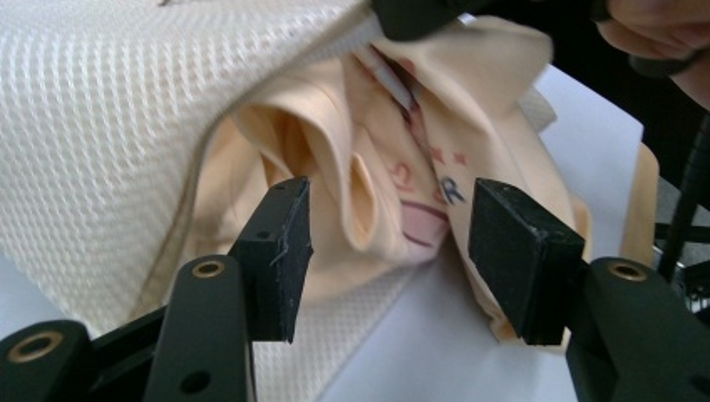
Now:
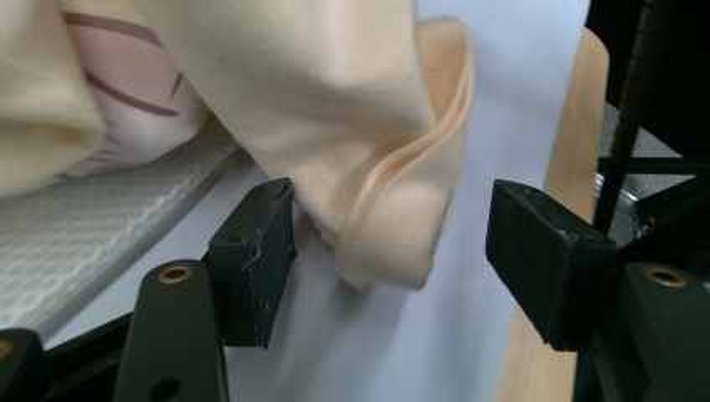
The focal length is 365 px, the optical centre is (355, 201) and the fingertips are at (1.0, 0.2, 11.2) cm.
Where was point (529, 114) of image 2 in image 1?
[602, 225]
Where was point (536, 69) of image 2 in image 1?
[605, 186]
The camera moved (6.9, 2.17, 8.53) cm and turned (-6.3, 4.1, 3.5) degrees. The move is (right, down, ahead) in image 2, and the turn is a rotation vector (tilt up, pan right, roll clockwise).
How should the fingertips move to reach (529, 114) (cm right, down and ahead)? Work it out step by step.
Match in image 1: (602, 225)
Lens distortion: small
Without the rotation = (602, 225) rotated by (6.3, -4.1, -3.5) degrees = (566, 171)
Parallax in y = 171 - 114 = 57 px
Pixels from centre = 171 - 201 = -30 px
Depth = (focal length * move down - pixels from centre * move ahead) / parallax = (365 * 2.17 - (-30) * 8.53) / 57 = (792.05 - (-255.9)) / 57 = 1047.95 / 57 = 18.4 cm
Right of the camera = (x - centre x) * depth / focal length = (529 - 355) * 18.4 / 365 = 8.8 cm
Down from the camera = (y - centre y) * depth / focal length = (114 - 201) * 18.4 / 365 = -4.4 cm
Offset = (right, down, depth) - fingertips = (8.8, -4.4, 18.4) - (1.0, 0.2, 11.2) = (7.8, -4.6, 7.2) cm
Between the fingers? no
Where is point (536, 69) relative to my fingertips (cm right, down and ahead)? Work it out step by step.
Match in image 1: (605, 186)
Lens distortion: small
Without the rotation = (605, 186) rotated by (6.3, -4.1, -3.5) degrees = (569, 133)
Parallax in y = 133 - 69 = 64 px
Pixels from centre = 133 - 201 = -68 px
Depth = (focal length * move down - pixels from centre * move ahead) / parallax = (365 * 2.17 - (-68) * 8.53) / 64 = (792.05 - (-580.04)) / 64 = 1372.09 / 64 = 21.4 cm
Right of the camera = (x - centre x) * depth / focal length = (536 - 355) * 21.4 / 365 = 10.6 cm
Down from the camera = (y - centre y) * depth / focal length = (69 - 201) * 21.4 / 365 = -7.7 cm
Offset = (right, down, depth) - fingertips = (10.6, -7.7, 21.4) - (1.0, 0.2, 11.2) = (9.6, -7.9, 10.2) cm
Between the fingers? no
